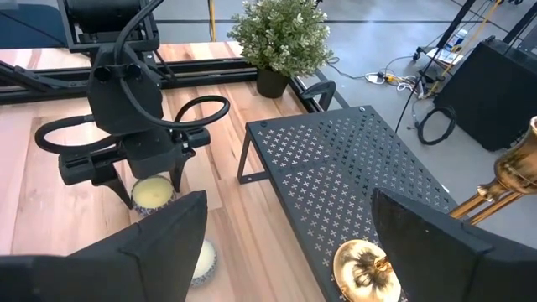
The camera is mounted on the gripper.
### As the gripper's camera sees it, which way, up or down, to aim at the plant at (281, 38)?
The gripper, to aim squarely at the plant at (281, 38), must move in the image up.

### fingertips to the plant at (281, 38), forward component along the tool axis only (mm)?
Along the tool axis, the plant at (281, 38) sits beyond the tool tip by 442 mm.

### Checking alignment with the stand at (352, 181): does the arm go left or right?
Relative to the end effector, the stand at (352, 181) falls on the right.

### Along the tool's pointing axis, how far past the tip is the stand at (352, 181) (mm)?
Only counting the approach direction, the stand at (352, 181) is forward of the fingertip plane by 208 mm.

